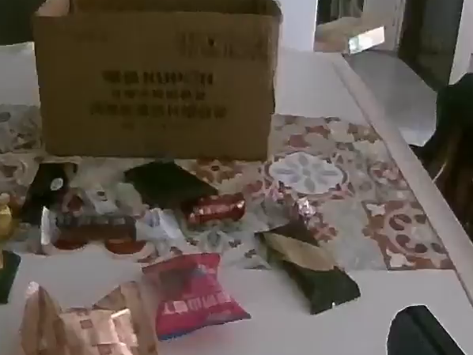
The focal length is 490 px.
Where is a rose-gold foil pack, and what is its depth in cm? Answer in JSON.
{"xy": [106, 342], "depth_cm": 25.5}
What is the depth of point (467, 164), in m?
0.564
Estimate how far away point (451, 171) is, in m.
0.568
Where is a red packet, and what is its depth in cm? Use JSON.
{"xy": [194, 299], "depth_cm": 29.8}
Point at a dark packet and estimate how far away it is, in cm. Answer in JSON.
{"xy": [308, 263], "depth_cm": 34.4}
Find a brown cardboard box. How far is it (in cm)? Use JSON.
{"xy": [141, 71], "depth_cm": 44.6}
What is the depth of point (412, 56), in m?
3.377
